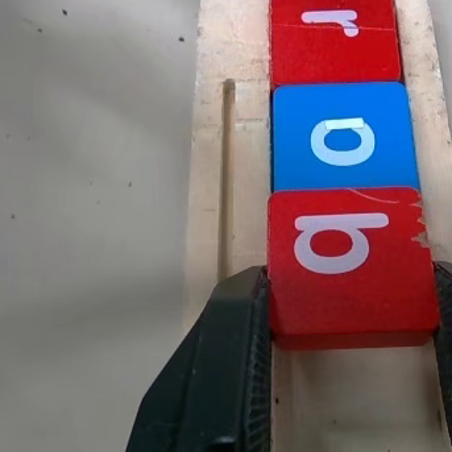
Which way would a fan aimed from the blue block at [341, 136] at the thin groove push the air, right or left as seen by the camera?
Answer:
Left
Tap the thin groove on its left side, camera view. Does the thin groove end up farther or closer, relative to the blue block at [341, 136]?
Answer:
Closer
